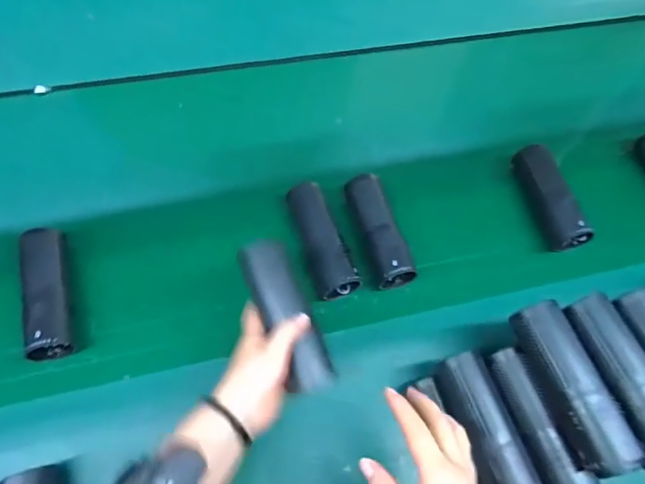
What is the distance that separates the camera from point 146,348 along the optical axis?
0.597m

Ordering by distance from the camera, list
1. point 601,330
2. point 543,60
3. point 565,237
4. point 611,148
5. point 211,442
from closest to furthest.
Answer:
1. point 211,442
2. point 601,330
3. point 565,237
4. point 611,148
5. point 543,60

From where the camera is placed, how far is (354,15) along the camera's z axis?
3.402ft

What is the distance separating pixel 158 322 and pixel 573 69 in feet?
3.272

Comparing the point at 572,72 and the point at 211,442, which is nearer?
the point at 211,442

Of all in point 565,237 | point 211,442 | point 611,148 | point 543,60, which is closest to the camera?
point 211,442

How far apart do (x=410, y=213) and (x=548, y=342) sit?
0.283 metres

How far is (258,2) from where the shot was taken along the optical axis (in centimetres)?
101.0

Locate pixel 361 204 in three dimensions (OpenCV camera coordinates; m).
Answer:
(0.056, -0.054, 0.663)

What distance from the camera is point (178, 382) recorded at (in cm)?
58.3

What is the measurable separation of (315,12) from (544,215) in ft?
2.242

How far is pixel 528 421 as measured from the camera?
48.7cm

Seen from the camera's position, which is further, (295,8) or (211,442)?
(295,8)

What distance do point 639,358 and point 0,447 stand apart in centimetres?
71.1

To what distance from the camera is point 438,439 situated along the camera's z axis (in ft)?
1.201

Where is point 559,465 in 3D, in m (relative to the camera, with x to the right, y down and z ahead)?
(0.241, 0.226, 0.465)

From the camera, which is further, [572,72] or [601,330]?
[572,72]

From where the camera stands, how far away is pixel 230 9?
3.244ft

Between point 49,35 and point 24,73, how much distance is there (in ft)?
0.305

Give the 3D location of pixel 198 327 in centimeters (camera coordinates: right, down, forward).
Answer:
(-16.6, 11.4, 61.7)

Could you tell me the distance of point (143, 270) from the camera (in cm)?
63.4

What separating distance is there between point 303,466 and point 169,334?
239 mm

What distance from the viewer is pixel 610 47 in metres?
1.028
